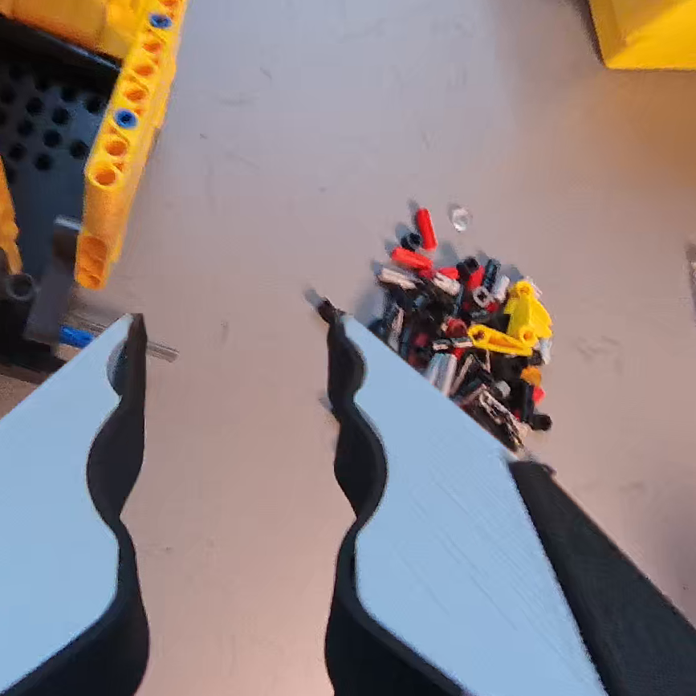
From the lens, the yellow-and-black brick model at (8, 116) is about 18.1 centimeters away.
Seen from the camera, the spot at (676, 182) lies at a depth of 32.7 centimeters.
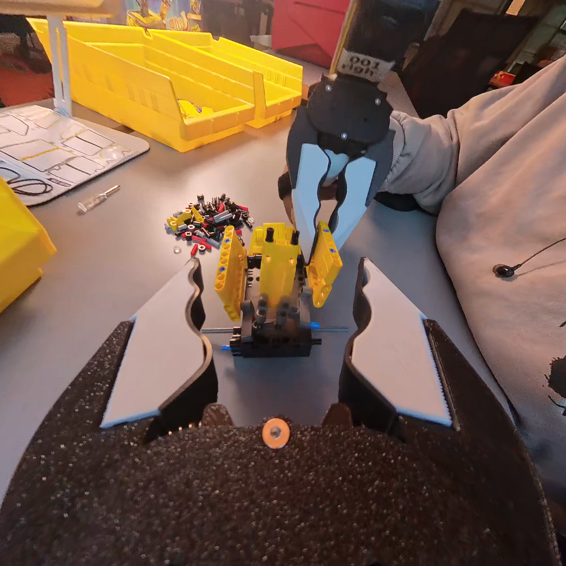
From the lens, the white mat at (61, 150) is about 31.7 centimeters away.
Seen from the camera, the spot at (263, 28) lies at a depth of 99.7 centimeters.
